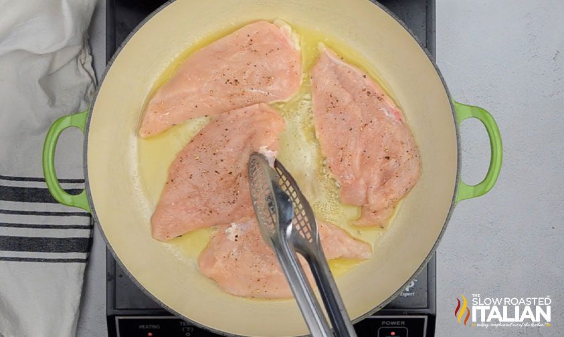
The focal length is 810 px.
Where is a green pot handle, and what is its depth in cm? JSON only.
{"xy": [51, 161], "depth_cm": 67.8}
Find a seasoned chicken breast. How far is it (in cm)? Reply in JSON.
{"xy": [362, 138], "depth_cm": 73.9}
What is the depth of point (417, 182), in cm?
74.2
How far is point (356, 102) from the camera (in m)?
0.741
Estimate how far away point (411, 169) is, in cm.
73.1
